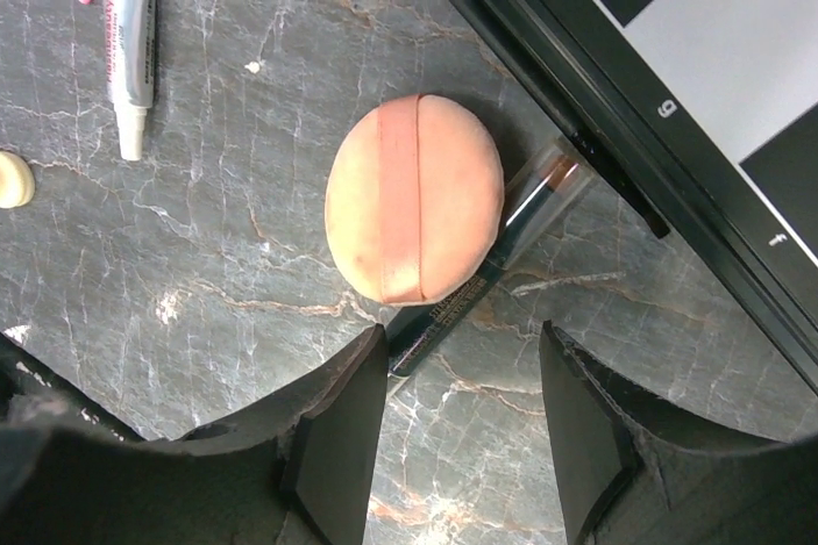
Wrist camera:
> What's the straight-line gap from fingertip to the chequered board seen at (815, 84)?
0.102 m
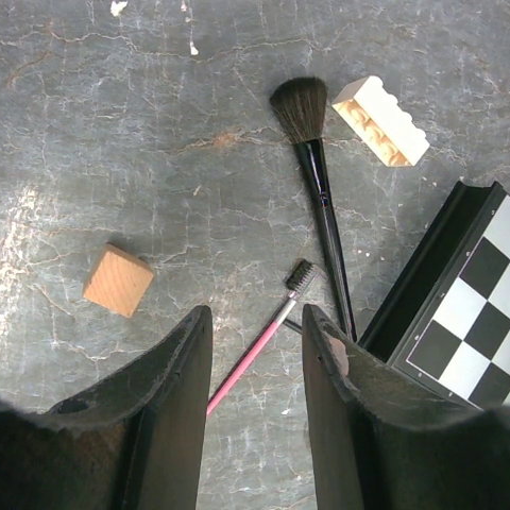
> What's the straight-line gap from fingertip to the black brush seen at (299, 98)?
0.184 m
